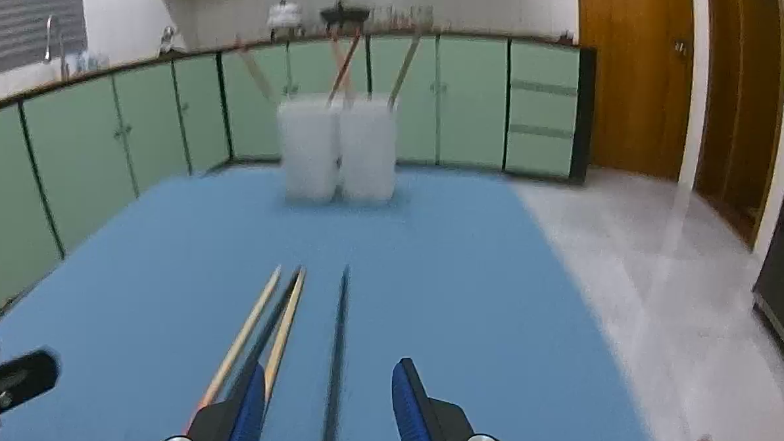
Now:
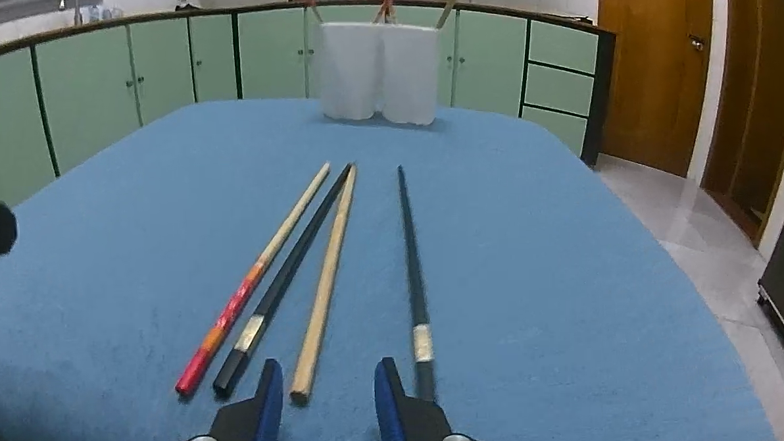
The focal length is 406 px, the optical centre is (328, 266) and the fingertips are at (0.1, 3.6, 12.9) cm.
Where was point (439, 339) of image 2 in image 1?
out of view
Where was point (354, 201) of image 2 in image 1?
[296, 319]
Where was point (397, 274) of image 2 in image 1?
[320, 403]
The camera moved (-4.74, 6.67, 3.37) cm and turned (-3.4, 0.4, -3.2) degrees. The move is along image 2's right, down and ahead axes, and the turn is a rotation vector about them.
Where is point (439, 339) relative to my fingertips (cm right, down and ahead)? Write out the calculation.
Same point in image 1: out of view, so can't triangulate
Depth ≈ 17.4 cm
Right of the camera ≈ 5.0 cm
Down from the camera ≈ 3.3 cm
Offset = (right, down, depth) - fingertips = (5.0, 3.3, 17.4) - (0.1, 3.6, 12.9) = (4.9, -0.3, 4.5) cm
Between the fingers? no
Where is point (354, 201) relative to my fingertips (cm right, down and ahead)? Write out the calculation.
Same point in image 1: (296, 319)
Lens distortion: small
Without the rotation = (296, 319) rotated by (3.4, -0.4, 3.2) degrees = (291, 293)
Shift in y = 293 - 201 = 92 px
Pixels from centre = 293 - 266 = 27 px
Depth = (focal length * move down - pixels from centre * move ahead) / shift = (406 * 6.67 - 27 * 3.37) / 92 = (2708.02 - 90.99) / 92 = 2617.03 / 92 = 28.4 cm
Right of the camera = (x - centre x) * depth / focal length = (354 - 328) * 28.4 / 406 = 1.8 cm
Down from the camera = (y - centre y) * depth / focal length = (201 - 266) * 28.4 / 406 = -4.5 cm
Offset = (right, down, depth) - fingertips = (1.8, -4.5, 28.4) - (0.1, 3.6, 12.9) = (1.7, -8.1, 15.5) cm
Between the fingers? no
